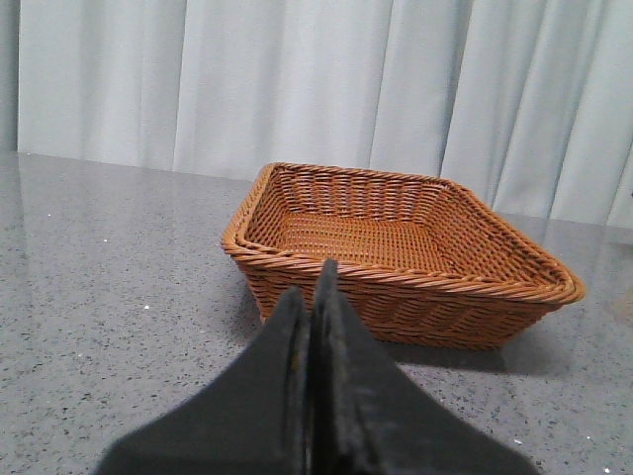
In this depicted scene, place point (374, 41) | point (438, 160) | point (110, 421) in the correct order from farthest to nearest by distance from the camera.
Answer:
point (438, 160), point (374, 41), point (110, 421)

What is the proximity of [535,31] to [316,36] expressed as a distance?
32.5 centimetres

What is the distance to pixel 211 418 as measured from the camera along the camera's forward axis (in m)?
0.064

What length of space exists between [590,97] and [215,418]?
837mm

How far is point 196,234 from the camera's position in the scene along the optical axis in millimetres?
522

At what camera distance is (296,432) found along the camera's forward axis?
70 mm

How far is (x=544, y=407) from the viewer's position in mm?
296

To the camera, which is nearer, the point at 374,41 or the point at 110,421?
the point at 110,421

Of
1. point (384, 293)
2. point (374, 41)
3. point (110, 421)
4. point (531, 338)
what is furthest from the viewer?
point (374, 41)

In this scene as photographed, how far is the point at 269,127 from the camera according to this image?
2.559ft

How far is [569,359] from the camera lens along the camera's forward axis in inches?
14.02

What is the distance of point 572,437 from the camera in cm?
27.2

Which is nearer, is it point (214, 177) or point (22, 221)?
point (22, 221)

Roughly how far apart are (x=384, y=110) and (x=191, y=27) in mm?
318

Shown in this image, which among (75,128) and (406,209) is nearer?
(406,209)

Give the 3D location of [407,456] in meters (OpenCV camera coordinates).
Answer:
(0.011, 0.028, 0.057)

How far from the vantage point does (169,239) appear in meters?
0.496

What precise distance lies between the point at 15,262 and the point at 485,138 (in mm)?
646

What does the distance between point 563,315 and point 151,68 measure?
2.142 feet

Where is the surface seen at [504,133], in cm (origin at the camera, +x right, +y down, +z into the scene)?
(29.5, -13.0, 76.7)

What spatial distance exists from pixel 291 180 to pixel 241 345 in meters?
0.317

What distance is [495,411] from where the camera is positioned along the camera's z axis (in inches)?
11.32

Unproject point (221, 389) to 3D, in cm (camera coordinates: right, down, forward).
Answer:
(-1.4, 2.6, 7.3)
